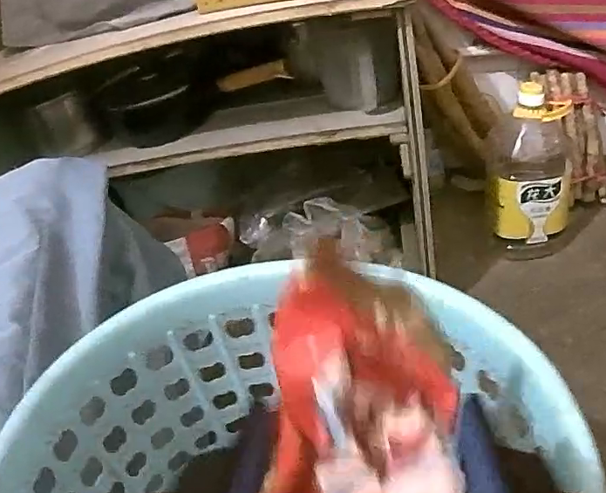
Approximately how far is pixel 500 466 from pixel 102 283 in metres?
0.377

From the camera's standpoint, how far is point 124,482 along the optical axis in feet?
0.878

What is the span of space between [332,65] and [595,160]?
0.656 meters

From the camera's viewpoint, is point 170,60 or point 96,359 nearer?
point 96,359

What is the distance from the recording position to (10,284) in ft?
1.142

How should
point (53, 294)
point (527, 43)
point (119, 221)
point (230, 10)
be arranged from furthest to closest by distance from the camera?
point (527, 43), point (230, 10), point (119, 221), point (53, 294)

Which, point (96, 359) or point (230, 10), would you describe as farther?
point (230, 10)

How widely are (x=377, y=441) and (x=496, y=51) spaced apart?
43.64 inches

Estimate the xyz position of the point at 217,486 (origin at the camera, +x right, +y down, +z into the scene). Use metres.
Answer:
(-0.016, 0.041, 0.086)

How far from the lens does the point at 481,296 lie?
0.940 meters

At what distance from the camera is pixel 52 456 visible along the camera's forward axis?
22.6cm

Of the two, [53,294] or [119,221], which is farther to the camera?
[119,221]

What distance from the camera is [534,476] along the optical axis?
0.084 metres

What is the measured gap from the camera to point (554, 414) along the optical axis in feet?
0.576

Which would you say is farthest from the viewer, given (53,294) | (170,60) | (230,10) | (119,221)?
(170,60)

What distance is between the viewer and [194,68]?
2.658 feet

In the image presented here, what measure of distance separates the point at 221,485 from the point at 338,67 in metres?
0.738

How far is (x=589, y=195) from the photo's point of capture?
1063 millimetres

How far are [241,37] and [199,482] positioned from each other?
856 millimetres

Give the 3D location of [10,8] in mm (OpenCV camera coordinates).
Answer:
(-572, -455, 850)

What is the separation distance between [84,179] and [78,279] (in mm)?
149

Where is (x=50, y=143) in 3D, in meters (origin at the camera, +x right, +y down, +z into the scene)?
(-0.458, -0.186, 0.880)

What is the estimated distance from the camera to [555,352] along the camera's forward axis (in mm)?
809
